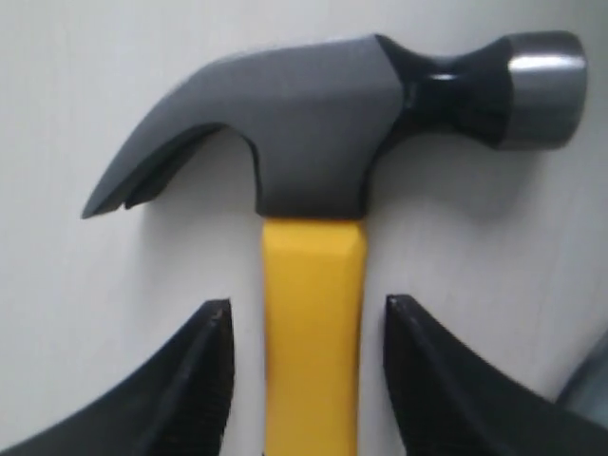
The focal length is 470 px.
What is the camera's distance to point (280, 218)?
108 mm

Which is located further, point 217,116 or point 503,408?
point 217,116

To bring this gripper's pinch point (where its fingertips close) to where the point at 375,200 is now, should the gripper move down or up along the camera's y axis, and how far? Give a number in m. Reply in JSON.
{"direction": "up", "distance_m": 0.033}

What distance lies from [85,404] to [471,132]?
0.15 meters

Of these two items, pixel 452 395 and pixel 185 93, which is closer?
pixel 452 395

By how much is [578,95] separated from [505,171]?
0.03 meters

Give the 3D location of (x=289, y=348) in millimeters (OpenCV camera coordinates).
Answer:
(-3, 34, 114)

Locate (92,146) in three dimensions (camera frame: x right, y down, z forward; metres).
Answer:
(-0.062, -0.018, 0.139)

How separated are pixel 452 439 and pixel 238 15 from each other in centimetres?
10.5

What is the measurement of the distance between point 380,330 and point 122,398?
7.3cm

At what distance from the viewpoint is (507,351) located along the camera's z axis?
0.12 meters

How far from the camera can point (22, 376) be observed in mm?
166

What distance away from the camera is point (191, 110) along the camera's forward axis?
103mm

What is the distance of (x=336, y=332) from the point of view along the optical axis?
11.1cm

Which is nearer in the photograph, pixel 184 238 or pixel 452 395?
pixel 452 395

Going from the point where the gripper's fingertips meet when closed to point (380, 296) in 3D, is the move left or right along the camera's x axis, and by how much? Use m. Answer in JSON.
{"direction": "right", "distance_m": 0.019}

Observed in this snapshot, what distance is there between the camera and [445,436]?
7.5cm

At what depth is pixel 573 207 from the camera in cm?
10.9

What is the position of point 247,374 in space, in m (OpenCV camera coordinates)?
(-0.017, 0.051, 0.142)

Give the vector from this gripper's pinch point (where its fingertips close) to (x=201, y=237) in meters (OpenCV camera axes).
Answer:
(-0.031, -0.023, 0.017)

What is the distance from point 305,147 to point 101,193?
0.05 meters

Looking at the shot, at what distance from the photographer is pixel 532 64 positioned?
0.09 m

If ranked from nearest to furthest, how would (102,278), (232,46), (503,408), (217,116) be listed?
1. (503,408)
2. (217,116)
3. (232,46)
4. (102,278)

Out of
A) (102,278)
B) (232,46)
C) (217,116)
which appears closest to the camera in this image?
(217,116)

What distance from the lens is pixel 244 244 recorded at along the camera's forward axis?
13.3cm

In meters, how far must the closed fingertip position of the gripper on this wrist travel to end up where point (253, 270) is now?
0.03

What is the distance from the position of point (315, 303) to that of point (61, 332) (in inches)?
3.84
